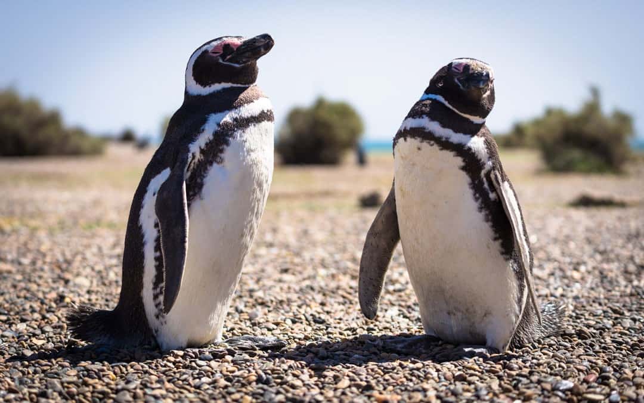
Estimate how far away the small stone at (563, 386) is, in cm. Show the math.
Edge pixels: (553, 385), (574, 385)
Physical size ~ 10.3 cm
Size in pixels = 574 - 553 = 21 px
Focal length ~ 570 px
Depth = focal length * physical size / size in pixels = 570 * 10.3 / 21 = 279.6 cm
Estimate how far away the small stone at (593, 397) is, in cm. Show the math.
Edge pixels: (582, 396), (605, 399)
Physical size ~ 11.4 cm
Size in pixels = sqrt((605 - 582)**2 + (399 - 396)**2) = 23 px
Depth = focal length * physical size / size in pixels = 570 * 11.4 / 23 = 282.5 cm
